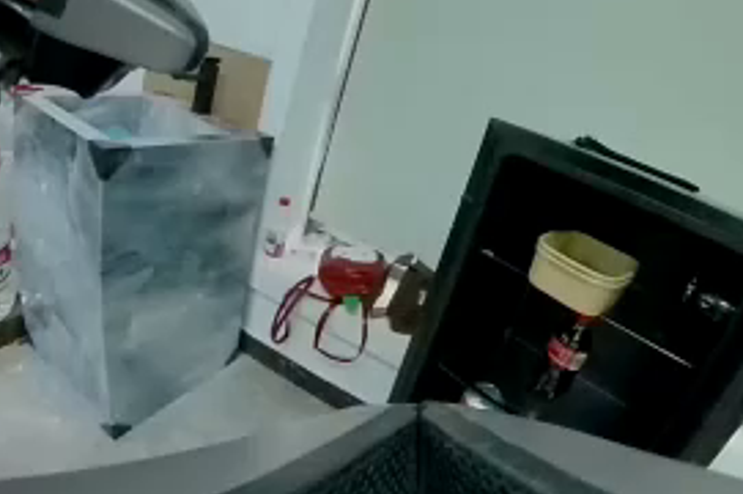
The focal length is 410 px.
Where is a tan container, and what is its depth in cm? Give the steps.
Pixel: (577, 267)
Edges: (535, 248), (622, 295)
Span in pixels = √((622 - 535)² + (295 - 248)²) = 99 px
Real span ≈ 12.1 cm
Depth = focal length × real span / span in pixels = 410 × 12.1 / 99 = 50.1 cm
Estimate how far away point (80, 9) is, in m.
0.139
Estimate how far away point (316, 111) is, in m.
1.286
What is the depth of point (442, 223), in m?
1.307
